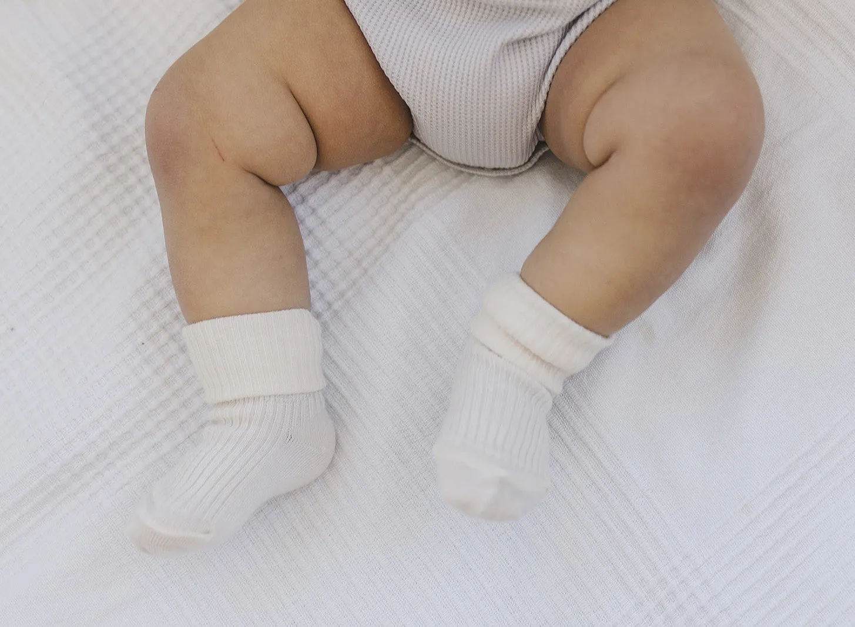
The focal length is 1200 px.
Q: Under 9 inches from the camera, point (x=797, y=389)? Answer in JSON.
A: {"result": false}
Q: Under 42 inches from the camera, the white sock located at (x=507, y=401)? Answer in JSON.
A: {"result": true}
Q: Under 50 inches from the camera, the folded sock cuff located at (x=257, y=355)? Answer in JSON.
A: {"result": true}
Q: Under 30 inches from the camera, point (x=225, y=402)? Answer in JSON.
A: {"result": true}
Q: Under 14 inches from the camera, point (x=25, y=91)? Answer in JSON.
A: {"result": false}
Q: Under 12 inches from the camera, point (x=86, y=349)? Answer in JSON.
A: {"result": false}
